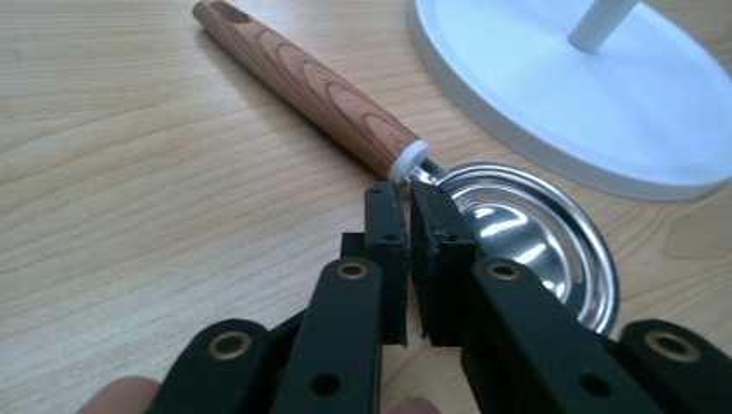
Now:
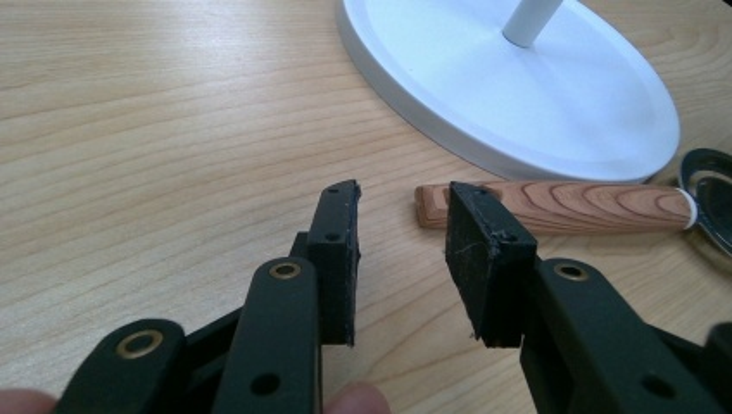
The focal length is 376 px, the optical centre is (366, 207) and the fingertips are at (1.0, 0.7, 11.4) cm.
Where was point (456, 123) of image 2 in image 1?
[531, 129]
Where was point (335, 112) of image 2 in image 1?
[418, 122]
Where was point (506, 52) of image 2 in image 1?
[573, 58]
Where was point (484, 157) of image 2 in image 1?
[558, 163]
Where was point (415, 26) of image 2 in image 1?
[484, 35]
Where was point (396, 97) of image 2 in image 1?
[473, 106]
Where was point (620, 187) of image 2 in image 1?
[688, 191]
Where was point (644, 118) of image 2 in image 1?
[713, 122]
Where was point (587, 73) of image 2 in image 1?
[655, 76]
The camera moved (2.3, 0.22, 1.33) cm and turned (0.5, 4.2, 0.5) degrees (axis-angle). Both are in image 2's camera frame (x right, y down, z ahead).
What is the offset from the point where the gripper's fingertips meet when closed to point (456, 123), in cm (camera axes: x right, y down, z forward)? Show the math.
Match in image 1: (531, 129)
Lens distortion: small
Without the rotation = (531, 129) rotated by (-0.5, -4.2, -0.5) degrees = (498, 133)
Shift in x = 498 − 456 = 42 px
Pixels from centre = 498 − 366 = 132 px
Depth = (focal length × move right − pixels from centre × move ahead) / shift = (376 × 2.3 − 132 × 1.33) / 42 = (864.8 − 175.56) / 42 = 689.24 / 42 = 16.4 cm
Right of the camera = (x − centre x) × depth / focal length = (456 − 366) × 16.4 / 376 = 3.9 cm
Down from the camera = (y − centre y) × depth / focal length = (123 − 207) × 16.4 / 376 = -3.7 cm
From the fingertips = (right, down, depth) − fingertips = (3.9, -3.7, 16.4) − (1.0, 0.7, 11.4) = (2.9, -4.4, 5.0) cm
Between the fingers? no
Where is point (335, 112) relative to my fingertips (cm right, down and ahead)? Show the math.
Match in image 1: (418, 122)
Lens distortion: small
Without the rotation = (418, 122) rotated by (-0.5, -4.2, -0.5) degrees = (389, 126)
Shift in x = 389 − 335 = 54 px
Pixels from centre = 389 − 366 = 23 px
Depth = (focal length × move right − pixels from centre × move ahead) / shift = (376 × 2.3 − 23 × 1.33) / 54 = (864.8 − 30.59) / 54 = 834.21 / 54 = 15.4 cm
Right of the camera = (x − centre x) × depth / focal length = (335 − 366) × 15.4 / 376 = -1.3 cm
Down from the camera = (y − centre y) × depth / focal length = (112 − 207) × 15.4 / 376 = -3.9 cm
From the fingertips = (right, down, depth) − fingertips = (-1.3, -3.9, 15.4) − (1.0, 0.7, 11.4) = (-2.3, -4.6, 4.0) cm
Between the fingers? no
